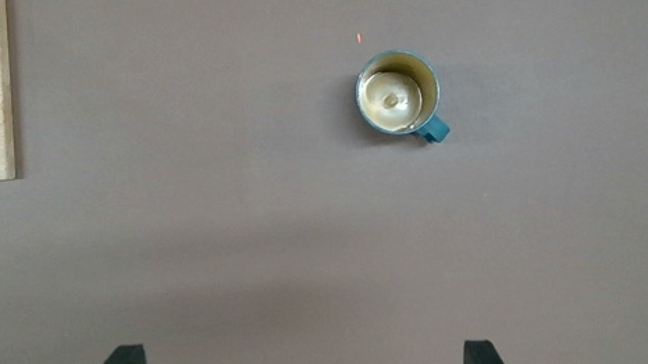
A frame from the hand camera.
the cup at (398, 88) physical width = 89 mm.
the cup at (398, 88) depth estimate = 615 mm.
